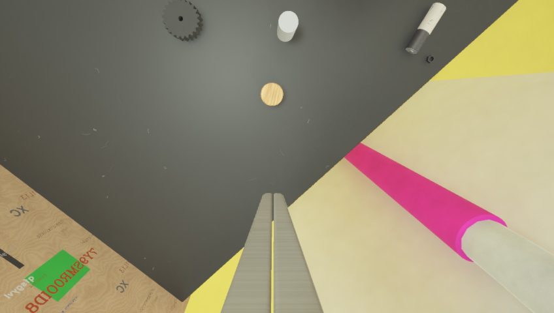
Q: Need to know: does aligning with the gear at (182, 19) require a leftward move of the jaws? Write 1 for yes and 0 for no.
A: 1
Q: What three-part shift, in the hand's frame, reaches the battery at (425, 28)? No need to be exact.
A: Right 206 mm, then up 74 mm, then forward 280 mm.
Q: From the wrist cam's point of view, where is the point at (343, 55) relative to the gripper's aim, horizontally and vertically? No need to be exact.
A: Right 100 mm, then up 39 mm.
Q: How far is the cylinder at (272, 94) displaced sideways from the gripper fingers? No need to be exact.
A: Left 2 mm.
